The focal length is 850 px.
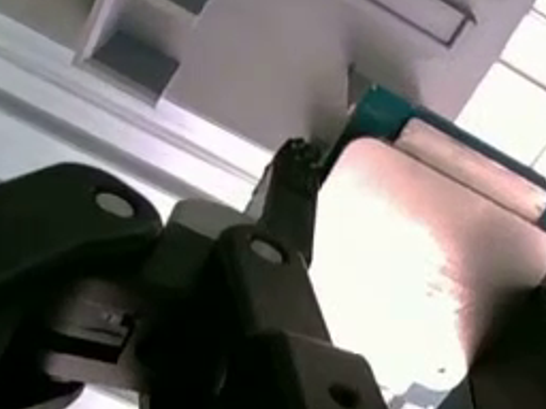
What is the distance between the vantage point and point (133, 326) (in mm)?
105

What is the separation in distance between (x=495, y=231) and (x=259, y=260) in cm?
5.1

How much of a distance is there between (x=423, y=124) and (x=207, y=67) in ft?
0.739

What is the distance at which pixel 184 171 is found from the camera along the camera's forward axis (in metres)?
0.379

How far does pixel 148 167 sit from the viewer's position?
14.96 inches

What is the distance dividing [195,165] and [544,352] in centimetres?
25.9

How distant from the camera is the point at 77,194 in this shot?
4.18 inches

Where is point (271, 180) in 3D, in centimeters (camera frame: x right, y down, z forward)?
(0.0, -0.4, 13.3)

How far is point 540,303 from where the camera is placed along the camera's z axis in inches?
5.55

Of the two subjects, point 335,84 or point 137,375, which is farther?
point 335,84

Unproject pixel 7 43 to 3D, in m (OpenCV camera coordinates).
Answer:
(-0.106, -0.063, 0.361)

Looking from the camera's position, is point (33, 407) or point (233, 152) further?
point (233, 152)

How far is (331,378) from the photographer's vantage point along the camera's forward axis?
0.085 m

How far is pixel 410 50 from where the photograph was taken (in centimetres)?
33.9

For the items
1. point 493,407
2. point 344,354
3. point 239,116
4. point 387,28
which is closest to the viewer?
point 344,354

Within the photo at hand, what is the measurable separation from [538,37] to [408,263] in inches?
8.91

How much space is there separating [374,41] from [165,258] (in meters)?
0.247

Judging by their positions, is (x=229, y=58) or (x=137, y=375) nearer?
(x=137, y=375)

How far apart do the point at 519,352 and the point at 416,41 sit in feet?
0.703

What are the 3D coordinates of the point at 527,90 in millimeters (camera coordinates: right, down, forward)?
(105, -47, 349)

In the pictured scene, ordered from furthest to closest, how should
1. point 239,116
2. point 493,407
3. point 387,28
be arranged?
point 239,116, point 387,28, point 493,407

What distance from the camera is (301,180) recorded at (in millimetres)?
135

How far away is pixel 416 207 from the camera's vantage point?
0.138m
